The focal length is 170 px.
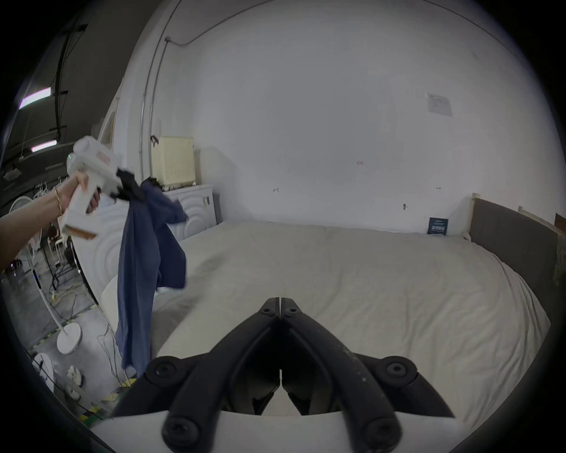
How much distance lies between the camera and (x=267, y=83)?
3.364 ft

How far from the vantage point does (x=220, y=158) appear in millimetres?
1406

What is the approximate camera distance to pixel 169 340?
0.295 metres

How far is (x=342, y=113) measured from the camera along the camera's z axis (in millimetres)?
920

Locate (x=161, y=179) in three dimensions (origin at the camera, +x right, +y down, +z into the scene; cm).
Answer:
(-104.0, -40.8, 114.4)

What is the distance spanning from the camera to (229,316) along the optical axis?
15.87 inches

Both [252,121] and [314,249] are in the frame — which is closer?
[314,249]

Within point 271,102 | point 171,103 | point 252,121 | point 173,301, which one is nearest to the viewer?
point 173,301

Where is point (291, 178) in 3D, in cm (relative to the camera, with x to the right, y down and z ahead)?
(5.8, -35.9, 120.3)

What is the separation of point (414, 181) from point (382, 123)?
1.435 ft

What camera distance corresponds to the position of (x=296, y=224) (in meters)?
1.189

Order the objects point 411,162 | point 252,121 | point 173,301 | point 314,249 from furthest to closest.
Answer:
point 252,121 → point 411,162 → point 314,249 → point 173,301

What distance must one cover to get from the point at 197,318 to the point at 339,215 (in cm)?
104.2

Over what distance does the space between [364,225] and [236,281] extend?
925 mm

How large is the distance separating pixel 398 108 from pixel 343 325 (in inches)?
50.04

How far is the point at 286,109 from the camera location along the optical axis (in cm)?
105.5

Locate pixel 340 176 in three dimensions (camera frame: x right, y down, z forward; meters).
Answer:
(0.391, -0.341, 1.062)

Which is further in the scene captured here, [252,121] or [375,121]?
[252,121]

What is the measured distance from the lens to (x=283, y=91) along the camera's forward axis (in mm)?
1013

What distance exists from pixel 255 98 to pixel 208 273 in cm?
134.1

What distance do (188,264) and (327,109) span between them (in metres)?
1.257

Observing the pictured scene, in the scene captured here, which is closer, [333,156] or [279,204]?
[333,156]

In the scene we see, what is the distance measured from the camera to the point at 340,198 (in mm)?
1103
